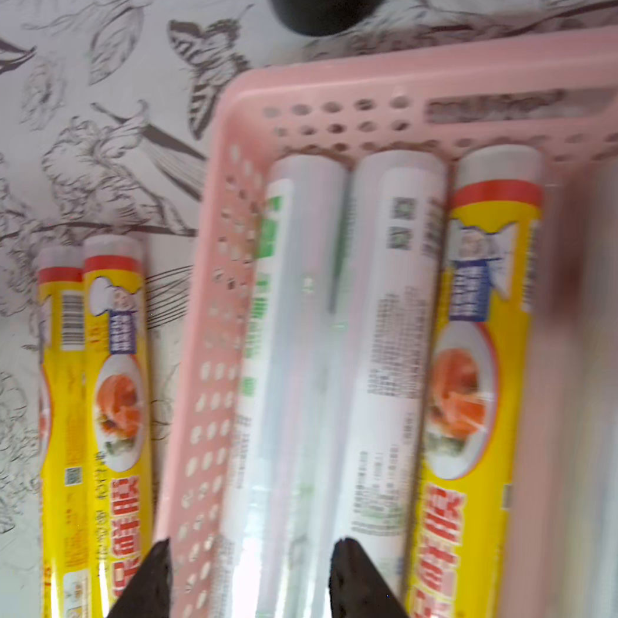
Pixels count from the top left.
### State the lateral offset of the pink basket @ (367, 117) with respect to the gripper tips.
[1] right by 0.051 m
[2] left by 0.051 m
[1]

### Along the gripper's forward direction, how far do the fingertips have left to the pink basket?
[1] 0.076 m
[2] 0.020 m
[3] 0.147 m
[4] 0.039 m
[3]

